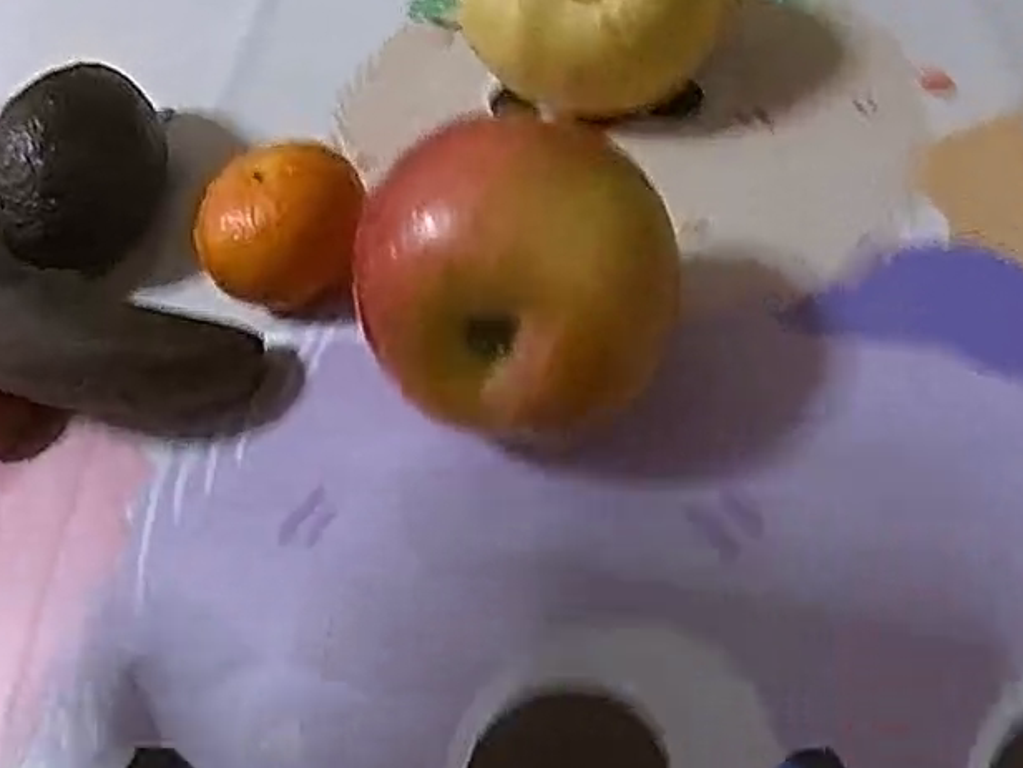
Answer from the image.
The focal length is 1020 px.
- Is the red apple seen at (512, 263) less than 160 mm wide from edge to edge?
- yes
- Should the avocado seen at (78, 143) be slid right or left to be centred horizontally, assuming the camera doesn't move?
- right
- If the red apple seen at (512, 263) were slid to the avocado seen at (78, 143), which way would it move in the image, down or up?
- up
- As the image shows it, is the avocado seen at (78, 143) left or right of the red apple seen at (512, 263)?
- left
